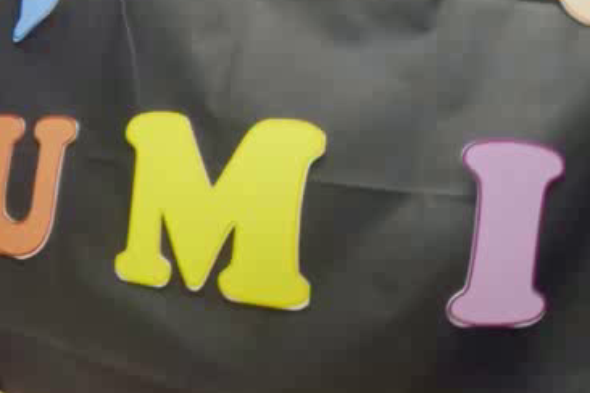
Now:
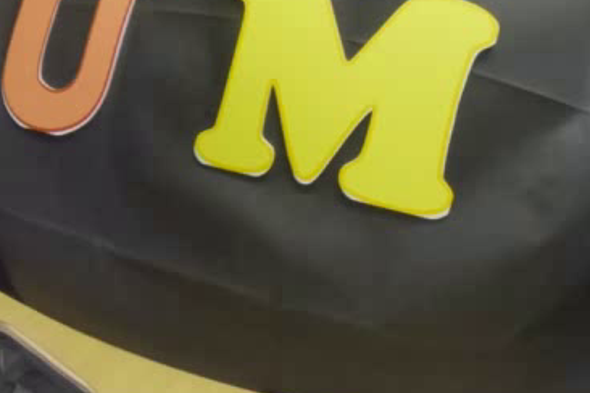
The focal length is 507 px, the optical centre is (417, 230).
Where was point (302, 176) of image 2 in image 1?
[191, 284]
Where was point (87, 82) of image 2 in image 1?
[38, 217]
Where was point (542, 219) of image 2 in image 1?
[390, 297]
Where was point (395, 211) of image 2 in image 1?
[265, 306]
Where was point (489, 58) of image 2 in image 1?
[322, 165]
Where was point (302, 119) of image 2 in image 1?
[185, 239]
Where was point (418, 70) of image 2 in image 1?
[265, 186]
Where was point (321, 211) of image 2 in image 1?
[210, 311]
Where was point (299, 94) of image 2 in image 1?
[180, 219]
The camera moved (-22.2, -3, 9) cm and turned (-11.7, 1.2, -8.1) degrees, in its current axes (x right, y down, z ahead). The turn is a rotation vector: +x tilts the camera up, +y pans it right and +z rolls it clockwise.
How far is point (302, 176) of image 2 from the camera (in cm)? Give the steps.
Match in image 1: (191, 284)
Lens distortion: too large to triangulate
Depth by eye: about 65.3 cm
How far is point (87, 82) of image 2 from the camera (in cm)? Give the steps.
Match in image 1: (38, 217)
Lens distortion: too large to triangulate
Depth by eye: about 64.2 cm
